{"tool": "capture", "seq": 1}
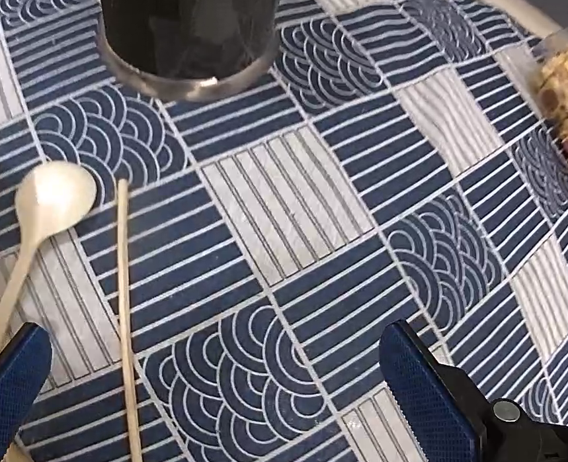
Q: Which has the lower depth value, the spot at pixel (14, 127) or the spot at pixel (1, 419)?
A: That would be the spot at pixel (1, 419).
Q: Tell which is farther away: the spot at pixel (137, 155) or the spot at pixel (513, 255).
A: The spot at pixel (513, 255) lies farther out.
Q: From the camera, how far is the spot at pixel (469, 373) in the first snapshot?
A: The spot at pixel (469, 373) in the first snapshot sits about 22.1 cm away.
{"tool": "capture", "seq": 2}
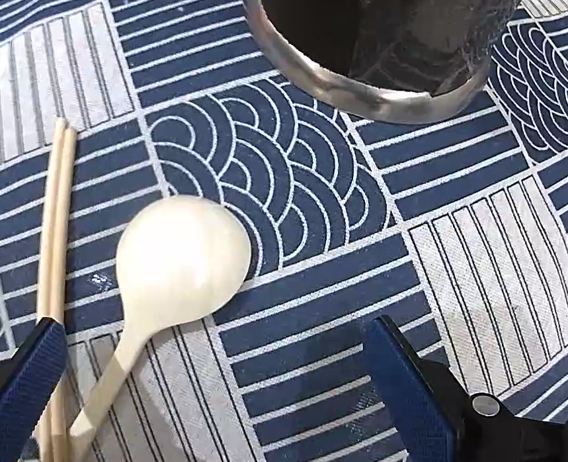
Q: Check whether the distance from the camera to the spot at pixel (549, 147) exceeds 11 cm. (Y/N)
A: Y.
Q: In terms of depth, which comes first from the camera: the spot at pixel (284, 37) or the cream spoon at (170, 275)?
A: Looks like the cream spoon at (170, 275).
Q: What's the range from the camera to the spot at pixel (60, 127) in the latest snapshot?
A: That's 13.9 cm.
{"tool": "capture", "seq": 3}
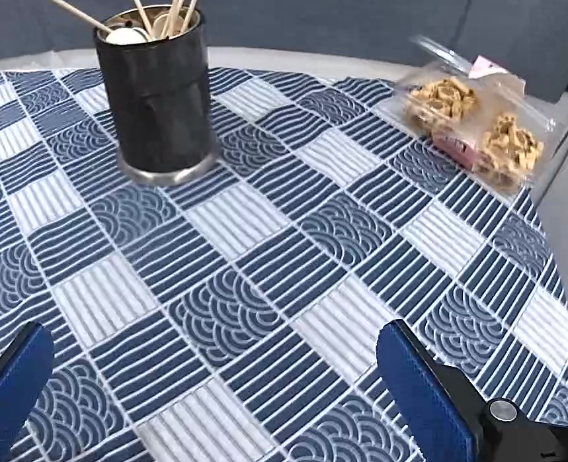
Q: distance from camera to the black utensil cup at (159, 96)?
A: Close to 33.6 cm.
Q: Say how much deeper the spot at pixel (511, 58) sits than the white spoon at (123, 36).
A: Just about 24.1 cm.
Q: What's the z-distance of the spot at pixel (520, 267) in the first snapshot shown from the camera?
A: It's about 25.4 cm away.
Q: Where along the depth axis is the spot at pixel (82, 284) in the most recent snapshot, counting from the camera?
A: Depth: 32.9 cm.
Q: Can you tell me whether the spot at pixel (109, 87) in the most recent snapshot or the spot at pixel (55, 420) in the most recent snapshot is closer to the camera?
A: The nearer one is the spot at pixel (55, 420) in the most recent snapshot.
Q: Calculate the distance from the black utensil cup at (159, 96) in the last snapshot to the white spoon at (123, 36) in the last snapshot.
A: Looks like 6.8 cm.
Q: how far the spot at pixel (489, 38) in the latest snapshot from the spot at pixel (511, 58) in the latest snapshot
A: My estimate is 5.7 cm.
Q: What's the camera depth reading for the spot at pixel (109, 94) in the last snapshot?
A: Approximately 34.5 cm.
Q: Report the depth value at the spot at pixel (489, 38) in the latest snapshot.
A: 53.7 cm, roughly.
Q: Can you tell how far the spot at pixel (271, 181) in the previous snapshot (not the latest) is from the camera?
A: Somewhere near 14.3 cm.
